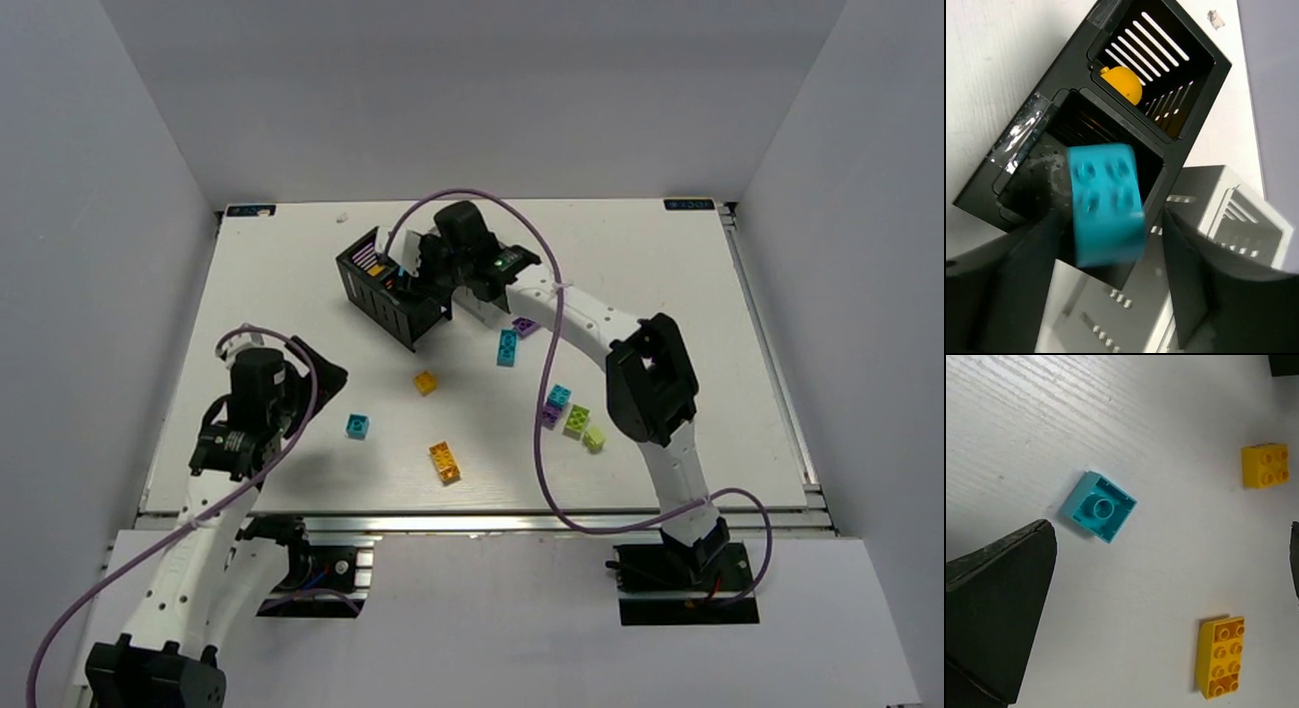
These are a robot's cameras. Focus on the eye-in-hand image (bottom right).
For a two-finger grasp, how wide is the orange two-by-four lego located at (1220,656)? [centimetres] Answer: 3.7
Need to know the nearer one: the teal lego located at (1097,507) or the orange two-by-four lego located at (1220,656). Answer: teal lego
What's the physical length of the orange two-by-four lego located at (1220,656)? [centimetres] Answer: 6.5
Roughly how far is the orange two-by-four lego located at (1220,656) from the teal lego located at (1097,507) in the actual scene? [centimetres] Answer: 16.0
